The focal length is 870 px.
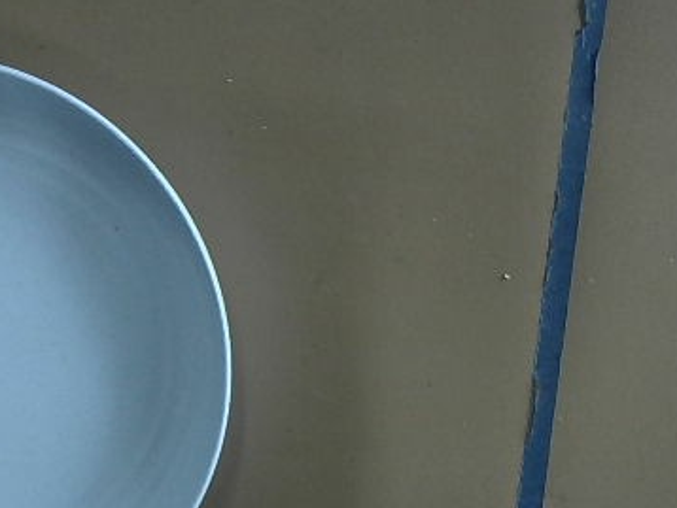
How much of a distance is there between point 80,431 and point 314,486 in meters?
0.097

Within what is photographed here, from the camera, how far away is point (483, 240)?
33.7 centimetres

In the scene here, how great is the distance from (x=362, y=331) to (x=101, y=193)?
0.115 metres

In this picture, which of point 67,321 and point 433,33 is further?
point 67,321

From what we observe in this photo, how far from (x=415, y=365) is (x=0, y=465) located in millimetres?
173

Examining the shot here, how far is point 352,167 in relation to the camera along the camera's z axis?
0.341 metres

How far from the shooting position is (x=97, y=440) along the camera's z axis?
0.360 metres

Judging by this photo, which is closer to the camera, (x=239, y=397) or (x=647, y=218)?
(x=647, y=218)

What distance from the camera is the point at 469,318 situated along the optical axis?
0.341 metres

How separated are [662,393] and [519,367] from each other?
5.7cm

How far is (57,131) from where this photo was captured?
1.118 feet

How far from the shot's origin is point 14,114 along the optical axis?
341mm

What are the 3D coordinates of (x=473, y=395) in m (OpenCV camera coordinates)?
(0.054, 0.056, 0.344)

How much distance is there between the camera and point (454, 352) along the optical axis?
34.3cm

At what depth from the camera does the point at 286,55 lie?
339mm

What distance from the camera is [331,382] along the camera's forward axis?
0.352 metres

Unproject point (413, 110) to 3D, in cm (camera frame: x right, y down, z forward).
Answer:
(2.9, -5.5, 33.5)

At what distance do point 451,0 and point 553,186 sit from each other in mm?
81

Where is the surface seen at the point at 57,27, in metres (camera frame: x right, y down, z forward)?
(-0.110, -0.089, 0.351)

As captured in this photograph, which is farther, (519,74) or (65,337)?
(65,337)

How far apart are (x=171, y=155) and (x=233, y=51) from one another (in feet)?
0.157
